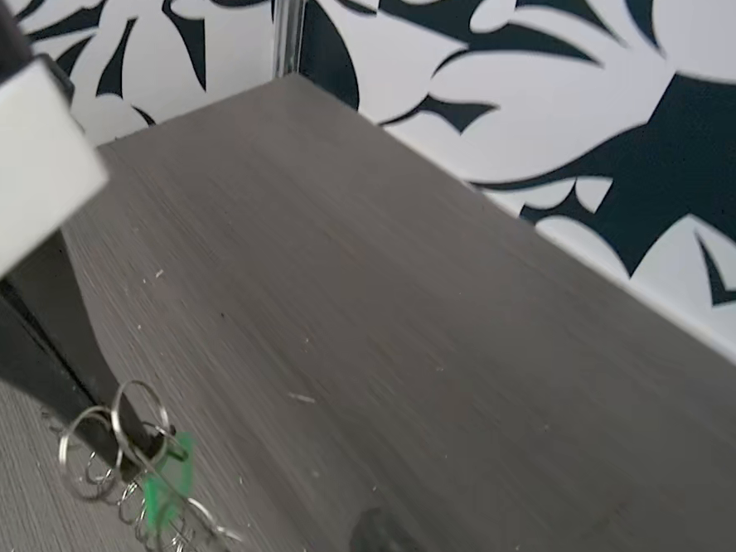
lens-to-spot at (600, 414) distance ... 54.2 centimeters
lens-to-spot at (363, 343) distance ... 53.8 centimeters
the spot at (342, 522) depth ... 42.9 centimeters
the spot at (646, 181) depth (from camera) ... 63.3 centimeters
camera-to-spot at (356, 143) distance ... 75.3 centimeters
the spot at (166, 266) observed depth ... 55.2 centimeters
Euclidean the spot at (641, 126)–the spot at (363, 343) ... 31.8 centimeters
